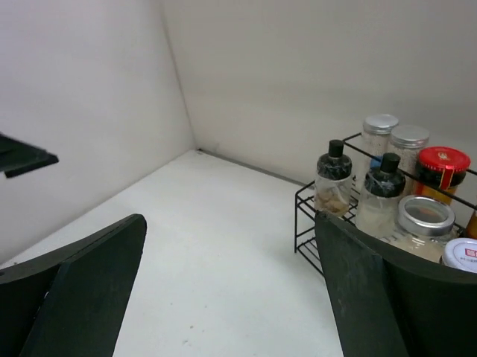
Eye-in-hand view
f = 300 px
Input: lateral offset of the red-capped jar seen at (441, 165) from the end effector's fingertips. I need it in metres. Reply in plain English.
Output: The lateral offset of the red-capped jar seen at (441, 165) from the gripper fingertips is 0.295 metres to the right.
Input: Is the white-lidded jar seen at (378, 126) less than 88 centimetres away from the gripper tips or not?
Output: Yes
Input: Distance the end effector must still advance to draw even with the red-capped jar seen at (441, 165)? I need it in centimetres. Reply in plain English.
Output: The approach-axis offset between the TCP and the red-capped jar seen at (441, 165) is 20.2 centimetres.
